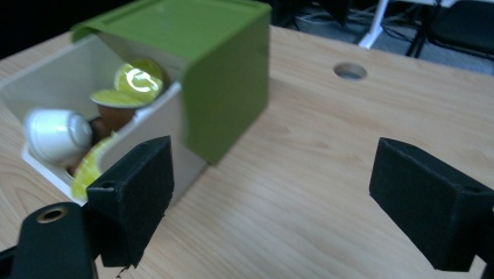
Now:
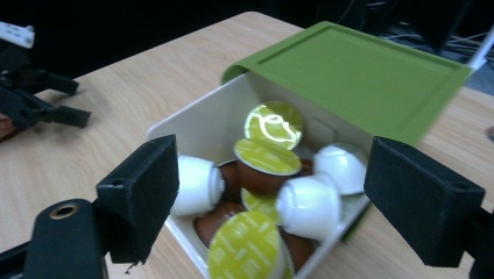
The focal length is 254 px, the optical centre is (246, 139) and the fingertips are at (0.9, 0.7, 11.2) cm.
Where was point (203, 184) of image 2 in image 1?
[62, 128]
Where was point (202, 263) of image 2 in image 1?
[66, 188]
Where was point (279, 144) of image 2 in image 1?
[145, 93]
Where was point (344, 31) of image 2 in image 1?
out of view
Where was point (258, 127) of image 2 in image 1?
[126, 82]
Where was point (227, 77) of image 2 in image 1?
[76, 38]
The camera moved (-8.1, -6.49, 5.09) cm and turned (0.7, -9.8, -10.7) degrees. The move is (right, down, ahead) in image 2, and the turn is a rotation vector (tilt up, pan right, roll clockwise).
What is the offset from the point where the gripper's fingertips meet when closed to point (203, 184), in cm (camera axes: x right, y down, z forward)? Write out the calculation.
Match in image 1: (62, 128)
Lens distortion: small
Without the rotation = (62, 128) rotated by (-0.7, 9.8, 10.7) degrees = (126, 105)
Shift in y = 105 - 184 = -79 px
Pixels from centre = 105 - 139 = -34 px
Depth = (focal length × move down - pixels from centre × move ahead) / shift = (254 × (-6.49) - (-34) × 5.09) / (-79) = (-1648.46 - (-173.06)) / (-79) = -1475.4 / (-79) = 18.7 cm
Right of the camera = (x - centre x) × depth / focal length = (203 - 246) × 18.7 / 254 = -3.2 cm
Down from the camera = (y - centre y) × depth / focal length = (184 - 139) × 18.7 / 254 = 3.3 cm
From the fingertips = (right, down, depth) - fingertips = (-3.2, 3.3, 18.7) - (0.9, 0.7, 11.2) = (-4.1, 2.6, 7.5) cm
Between the fingers? no
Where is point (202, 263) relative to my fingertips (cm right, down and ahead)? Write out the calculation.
Match in image 1: (66, 188)
Lens distortion: small
Without the rotation = (66, 188) rotated by (-0.7, 9.8, 10.7) degrees = (119, 159)
Shift in y = 159 - 263 = -104 px
Pixels from centre = 159 - 139 = 20 px
Depth = (focal length × move down - pixels from centre × move ahead) / shift = (254 × (-6.49) - 20 × 5.09) / (-104) = (-1648.46 - 101.8) / (-104) = -1750.26 / (-104) = 16.8 cm
Right of the camera = (x - centre x) × depth / focal length = (202 - 246) × 16.8 / 254 = -2.9 cm
Down from the camera = (y - centre y) × depth / focal length = (263 - 139) × 16.8 / 254 = 8.2 cm
From the fingertips = (right, down, depth) - fingertips = (-2.9, 8.2, 16.8) - (0.9, 0.7, 11.2) = (-3.8, 7.5, 5.6) cm
Between the fingers? no
